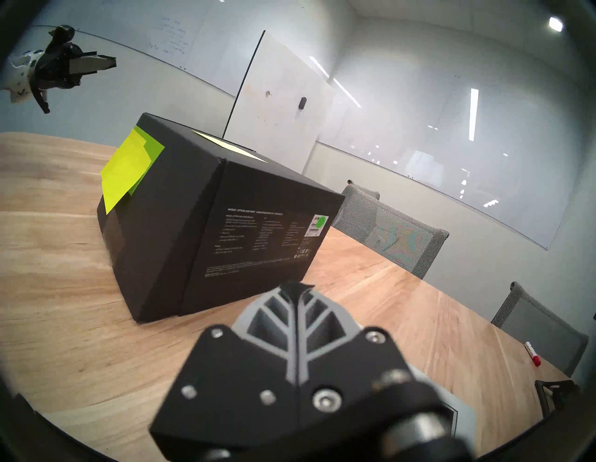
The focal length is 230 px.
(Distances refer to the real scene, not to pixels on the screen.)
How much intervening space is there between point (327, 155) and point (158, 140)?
2.803 meters

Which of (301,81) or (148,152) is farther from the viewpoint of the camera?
(301,81)

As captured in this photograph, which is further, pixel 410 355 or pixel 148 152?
pixel 410 355

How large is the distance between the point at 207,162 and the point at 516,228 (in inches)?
100.25

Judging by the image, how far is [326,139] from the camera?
286.5 centimetres

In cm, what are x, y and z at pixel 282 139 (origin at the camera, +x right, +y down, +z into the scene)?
(-13.2, -92.5, 241.5)

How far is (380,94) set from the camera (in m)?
2.458

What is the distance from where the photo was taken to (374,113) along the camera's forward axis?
2.504m

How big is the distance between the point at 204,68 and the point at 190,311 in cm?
217.9

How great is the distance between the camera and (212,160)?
162 millimetres

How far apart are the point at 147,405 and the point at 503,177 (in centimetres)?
264.2

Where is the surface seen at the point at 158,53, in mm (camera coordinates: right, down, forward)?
(-1025, -1285, 1431)

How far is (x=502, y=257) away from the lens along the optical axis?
68.71 inches

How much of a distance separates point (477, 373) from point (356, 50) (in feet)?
11.283

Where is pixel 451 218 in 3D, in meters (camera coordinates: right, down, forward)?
(1.498, -0.065, 2.028)

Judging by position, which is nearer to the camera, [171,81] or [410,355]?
[410,355]

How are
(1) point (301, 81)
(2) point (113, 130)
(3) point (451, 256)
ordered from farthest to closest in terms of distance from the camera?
(1) point (301, 81)
(3) point (451, 256)
(2) point (113, 130)

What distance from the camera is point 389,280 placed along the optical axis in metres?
0.557

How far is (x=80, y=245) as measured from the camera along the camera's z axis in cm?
21.8

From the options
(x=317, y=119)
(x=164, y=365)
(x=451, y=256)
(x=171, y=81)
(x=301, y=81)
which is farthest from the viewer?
(x=317, y=119)

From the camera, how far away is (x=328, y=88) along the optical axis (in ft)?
8.103

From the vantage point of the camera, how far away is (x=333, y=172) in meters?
2.797

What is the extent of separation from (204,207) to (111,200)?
0.143m
